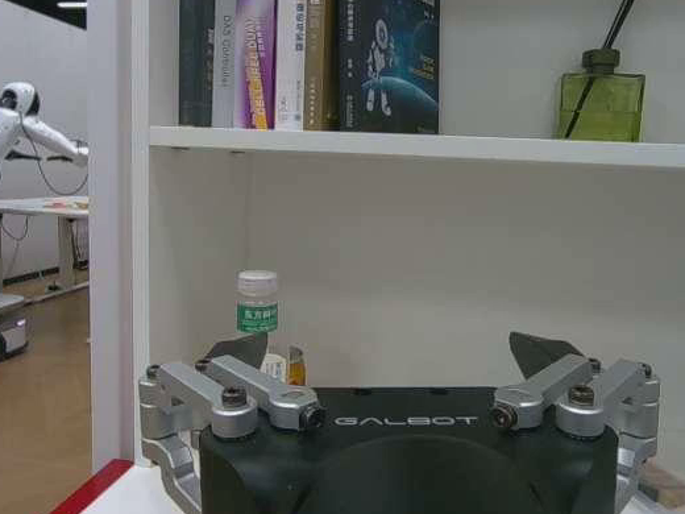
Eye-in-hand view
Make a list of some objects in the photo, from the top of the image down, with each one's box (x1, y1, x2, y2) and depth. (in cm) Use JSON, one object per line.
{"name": "green glass diffuser bottle", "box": [556, 49, 645, 142], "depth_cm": 59.4}
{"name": "small amber bottle", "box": [287, 345, 307, 386], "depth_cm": 57.9}

